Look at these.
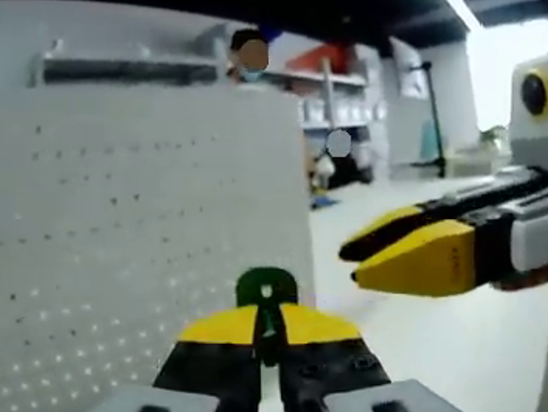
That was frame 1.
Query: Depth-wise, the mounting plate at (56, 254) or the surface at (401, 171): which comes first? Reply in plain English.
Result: The mounting plate at (56, 254) is closest.
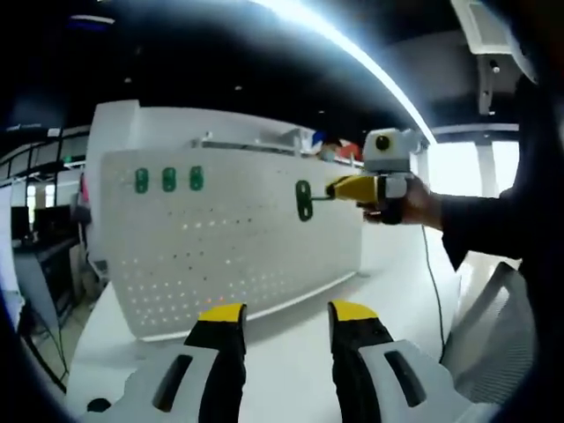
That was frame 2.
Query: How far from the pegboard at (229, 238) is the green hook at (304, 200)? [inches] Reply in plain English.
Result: ~8.5 inches
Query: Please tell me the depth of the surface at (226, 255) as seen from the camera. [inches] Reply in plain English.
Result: Close to 13.6 inches.
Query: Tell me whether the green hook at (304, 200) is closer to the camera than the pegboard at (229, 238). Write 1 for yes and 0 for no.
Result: 1
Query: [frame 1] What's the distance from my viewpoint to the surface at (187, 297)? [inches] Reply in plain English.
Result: Maybe 14.7 inches.
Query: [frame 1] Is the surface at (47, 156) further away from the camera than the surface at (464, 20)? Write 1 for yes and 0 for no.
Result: 0
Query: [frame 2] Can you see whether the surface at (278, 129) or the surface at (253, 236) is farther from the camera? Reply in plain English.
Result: The surface at (278, 129) is further.
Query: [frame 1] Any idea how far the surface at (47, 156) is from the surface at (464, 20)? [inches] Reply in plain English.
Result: Best guess: 207.4 inches.
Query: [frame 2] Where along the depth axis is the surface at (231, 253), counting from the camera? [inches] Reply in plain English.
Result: Maybe 13.9 inches.
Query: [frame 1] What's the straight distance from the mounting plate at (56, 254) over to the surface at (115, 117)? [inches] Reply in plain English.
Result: approx 5.9 inches
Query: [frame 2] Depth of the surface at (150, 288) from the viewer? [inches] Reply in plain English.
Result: That's 10.1 inches.
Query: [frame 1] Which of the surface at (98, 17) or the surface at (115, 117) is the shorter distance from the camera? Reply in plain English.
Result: I'd say the surface at (115, 117).
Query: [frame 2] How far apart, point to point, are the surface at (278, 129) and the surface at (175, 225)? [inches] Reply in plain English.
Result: Roughly 129.2 inches in a straight line.
